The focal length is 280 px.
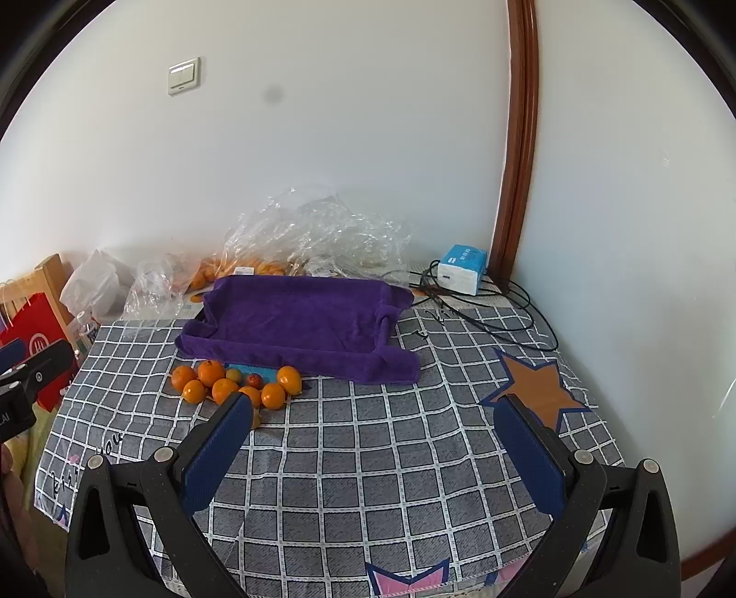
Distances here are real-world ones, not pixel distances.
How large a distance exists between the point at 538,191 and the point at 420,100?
34.2cm

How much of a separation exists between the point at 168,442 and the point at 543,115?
0.92m

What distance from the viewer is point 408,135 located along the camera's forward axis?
54.6 centimetres

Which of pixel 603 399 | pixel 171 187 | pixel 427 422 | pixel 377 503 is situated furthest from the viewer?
pixel 171 187

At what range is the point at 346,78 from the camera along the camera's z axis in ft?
1.50

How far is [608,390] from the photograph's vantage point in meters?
0.36

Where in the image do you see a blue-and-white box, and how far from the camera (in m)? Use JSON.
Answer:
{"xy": [462, 268], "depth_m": 0.559}

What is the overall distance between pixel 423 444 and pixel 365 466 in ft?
0.24

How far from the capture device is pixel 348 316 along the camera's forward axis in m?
0.50

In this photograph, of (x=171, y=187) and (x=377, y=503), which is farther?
(x=171, y=187)

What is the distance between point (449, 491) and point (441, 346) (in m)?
0.23

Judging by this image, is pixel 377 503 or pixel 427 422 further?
pixel 427 422

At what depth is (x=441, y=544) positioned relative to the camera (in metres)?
0.20

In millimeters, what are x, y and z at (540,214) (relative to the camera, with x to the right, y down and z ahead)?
(388, -229, 546)

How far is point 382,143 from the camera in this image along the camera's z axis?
554 mm

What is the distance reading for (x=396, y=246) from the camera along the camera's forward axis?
608mm

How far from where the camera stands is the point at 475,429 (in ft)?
1.01

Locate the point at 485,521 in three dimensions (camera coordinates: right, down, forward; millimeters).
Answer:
(114, 213, 215)
